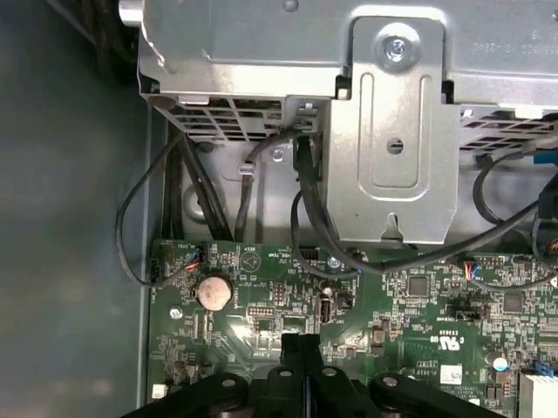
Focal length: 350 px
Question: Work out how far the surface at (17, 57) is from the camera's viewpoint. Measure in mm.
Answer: about 101 mm

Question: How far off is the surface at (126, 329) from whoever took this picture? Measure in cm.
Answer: about 18.6 cm

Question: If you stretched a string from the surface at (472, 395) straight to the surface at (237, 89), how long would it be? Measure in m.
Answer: about 0.221 m

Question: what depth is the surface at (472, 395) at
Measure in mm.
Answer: about 208 mm

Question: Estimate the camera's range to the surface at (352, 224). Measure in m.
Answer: about 0.127 m

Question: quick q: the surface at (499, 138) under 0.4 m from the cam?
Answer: yes

